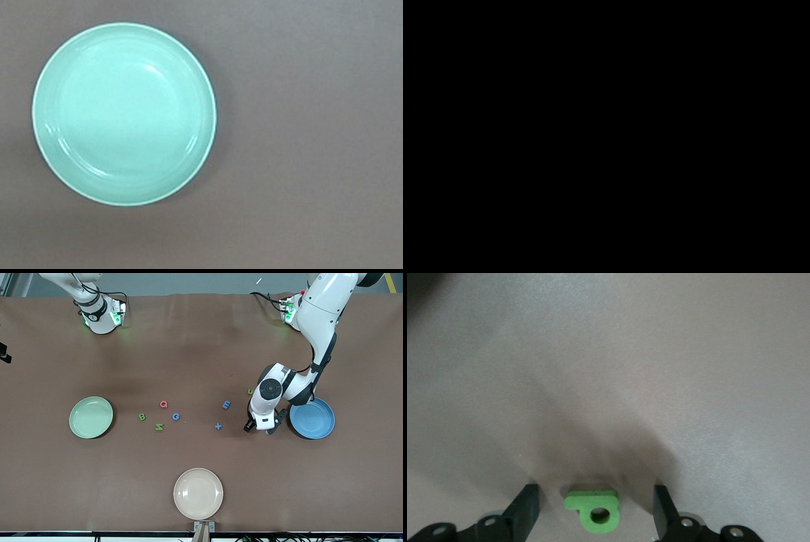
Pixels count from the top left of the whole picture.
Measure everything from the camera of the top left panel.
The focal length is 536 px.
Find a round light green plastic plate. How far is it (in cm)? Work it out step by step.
Position in the image: (125, 113)
Opposite edges: (58, 48), (190, 180)
Apparent span = √((190 − 58)² + (180 − 48)²) = 187 px
Actual span ≈ 19.9 cm
Depth = focal length × actual span / apparent span = 536 × 19.9 / 187 = 57.0 cm
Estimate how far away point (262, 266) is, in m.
0.627
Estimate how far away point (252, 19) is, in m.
0.579
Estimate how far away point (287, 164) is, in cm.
60.6
